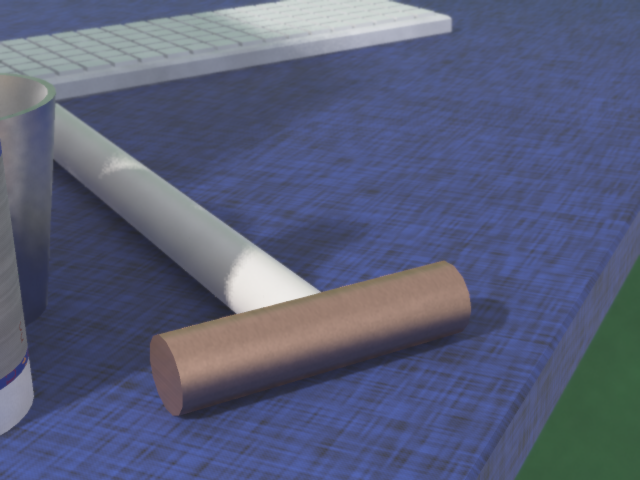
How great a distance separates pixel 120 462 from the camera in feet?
1.139

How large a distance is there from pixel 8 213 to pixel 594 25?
0.648 m

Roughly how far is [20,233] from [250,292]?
86mm

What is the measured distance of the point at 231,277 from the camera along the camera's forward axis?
42.3 centimetres

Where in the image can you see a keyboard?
(212, 43)

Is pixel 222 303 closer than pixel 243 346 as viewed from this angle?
No

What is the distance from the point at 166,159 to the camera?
2.024 feet

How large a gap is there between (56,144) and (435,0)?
0.515m

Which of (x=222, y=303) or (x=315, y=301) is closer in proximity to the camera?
(x=315, y=301)

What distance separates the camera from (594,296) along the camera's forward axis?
46.6 cm

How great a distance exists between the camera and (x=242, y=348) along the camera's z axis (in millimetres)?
368

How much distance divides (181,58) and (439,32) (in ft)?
0.708

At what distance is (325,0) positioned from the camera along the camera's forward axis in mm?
935

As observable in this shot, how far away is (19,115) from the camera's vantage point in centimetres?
39.6

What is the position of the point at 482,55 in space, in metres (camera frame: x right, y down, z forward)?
(0.115, -0.130, 0.820)

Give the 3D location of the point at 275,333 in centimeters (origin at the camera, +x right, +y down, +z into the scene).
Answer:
(-1.4, 3.0, 37.4)

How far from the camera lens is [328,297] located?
38.9 cm

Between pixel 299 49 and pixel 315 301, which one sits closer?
pixel 315 301
